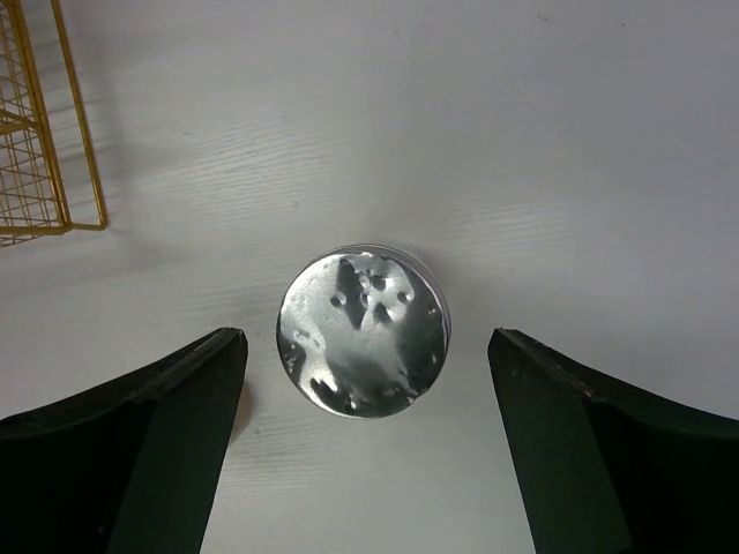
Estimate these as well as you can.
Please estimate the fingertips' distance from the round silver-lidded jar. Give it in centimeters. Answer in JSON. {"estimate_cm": 0.7}
